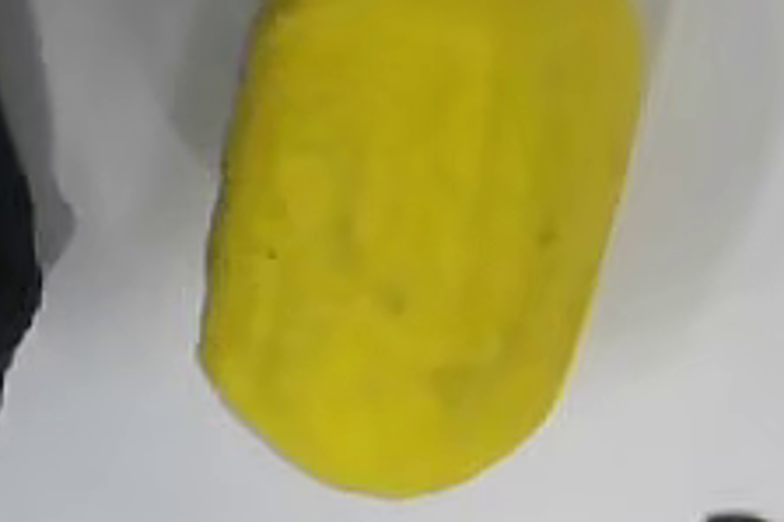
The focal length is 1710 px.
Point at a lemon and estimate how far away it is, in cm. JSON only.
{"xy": [449, 61], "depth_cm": 17.3}
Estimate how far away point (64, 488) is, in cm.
25.3
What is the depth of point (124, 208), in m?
0.235
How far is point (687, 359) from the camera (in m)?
0.216
